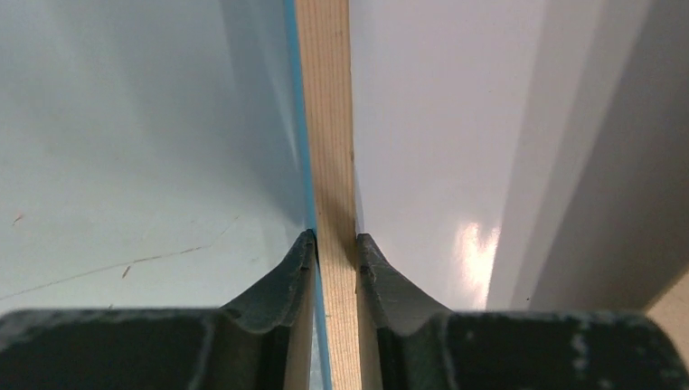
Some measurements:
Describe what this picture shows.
Two dark gripper fingers are at a narrow wood-coloured strip with a blue edge, between a pale, marked surface on the left and a shiny white surface on the right.
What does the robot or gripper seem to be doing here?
The gripper seems to be gripping or lining up with the edge of a panel or strip.
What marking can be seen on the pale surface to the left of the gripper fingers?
A thin brownish line and a few small specks
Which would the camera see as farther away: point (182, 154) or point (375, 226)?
point (375, 226)
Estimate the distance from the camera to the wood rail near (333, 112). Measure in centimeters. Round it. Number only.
12
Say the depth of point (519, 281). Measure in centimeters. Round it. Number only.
21
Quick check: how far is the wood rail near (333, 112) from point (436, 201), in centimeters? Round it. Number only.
7
